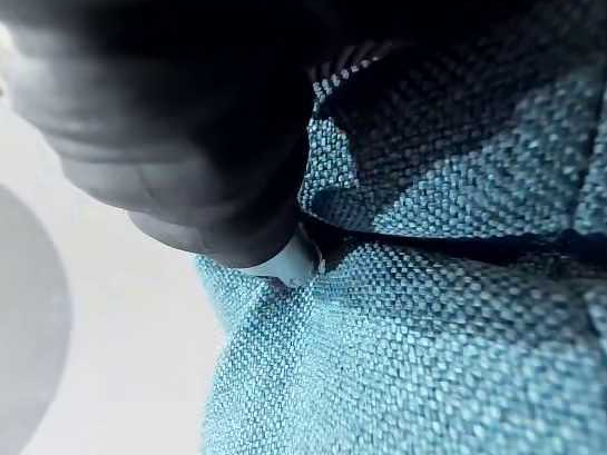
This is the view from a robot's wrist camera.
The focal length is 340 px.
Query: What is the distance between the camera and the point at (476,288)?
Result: 72 millimeters
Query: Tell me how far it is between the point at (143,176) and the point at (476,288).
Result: 71 millimeters
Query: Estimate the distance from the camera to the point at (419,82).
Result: 78 millimeters
